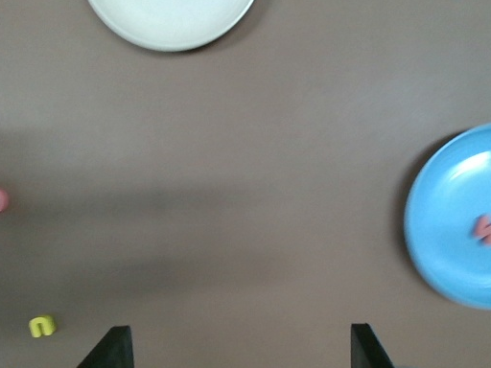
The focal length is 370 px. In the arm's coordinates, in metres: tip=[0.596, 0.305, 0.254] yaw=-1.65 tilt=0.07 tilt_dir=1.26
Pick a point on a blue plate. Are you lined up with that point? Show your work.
Blue plate: at (489, 207)
Spot straight below the gripper: (270, 224)
Offset right in the image ≈ 0.240 m
Offset up in the image ≈ 0.018 m
Image right, in the arm's axes = (cos(yaw), sin(yaw)) = (cos(-1.65), sin(-1.65)) = (-0.079, -0.997)
Image up, in the arm's axes = (-sin(yaw), cos(yaw)) = (0.997, -0.079)
Move = offset right × image right + offset up × image up = 0.240 × (-0.079, -0.997) + 0.018 × (0.997, -0.079) = (-0.001, -0.241) m
New position = tip + move = (0.596, 0.305) + (-0.001, -0.241) = (0.595, 0.064) m
Length of the move = √((-0.001)² + (-0.241)²) = 0.241 m
Lined up (within 0.02 m)? 0.241 ≥ 0.02, so no
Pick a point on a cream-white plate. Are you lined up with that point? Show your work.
Cream-white plate: at (165, 7)
Spot straight below the gripper: (270, 224)
Offset right in the image ≈ -0.109 m
Offset up in the image ≈ 0.239 m
Image right, in the arm's axes = (cos(yaw), sin(yaw)) = (cos(-1.65), sin(-1.65)) = (-0.079, -0.997)
Image up, in the arm's axes = (-sin(yaw), cos(yaw)) = (0.997, -0.079)
Move = offset right × image right + offset up × image up = -0.109 × (-0.079, -0.997) + 0.239 × (0.997, -0.079) = (0.247, 0.090) m
New position = tip + move = (0.596, 0.305) + (0.247, 0.090) = (0.843, 0.395) m
Length of the move = √(0.247² + 0.090²) = 0.263 m
Lined up (within 0.02 m)? 0.263 ≥ 0.02, so no
